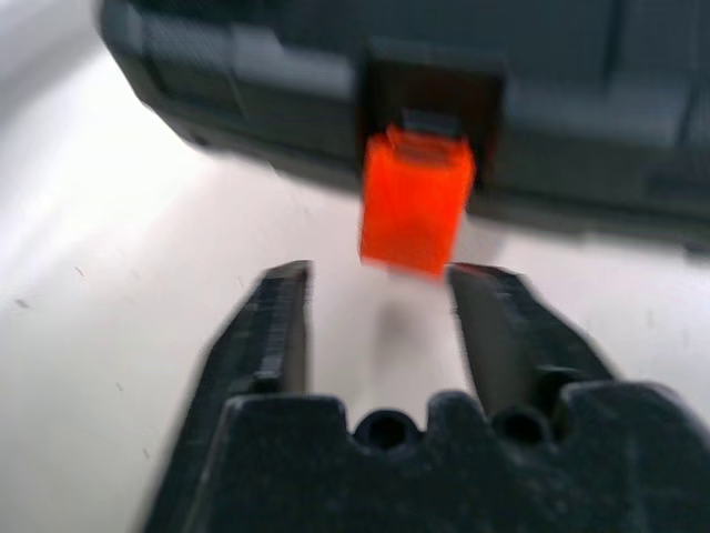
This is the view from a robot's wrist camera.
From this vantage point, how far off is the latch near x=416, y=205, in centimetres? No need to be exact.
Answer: Around 11 cm
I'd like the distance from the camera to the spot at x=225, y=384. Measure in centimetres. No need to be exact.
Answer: Around 7 cm
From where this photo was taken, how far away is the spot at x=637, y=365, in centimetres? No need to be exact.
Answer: Around 13 cm
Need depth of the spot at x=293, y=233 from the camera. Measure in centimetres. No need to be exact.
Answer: Around 15 cm
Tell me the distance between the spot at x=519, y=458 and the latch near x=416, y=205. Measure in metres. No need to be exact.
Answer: Around 0.07 m
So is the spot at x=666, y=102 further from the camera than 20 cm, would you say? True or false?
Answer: False
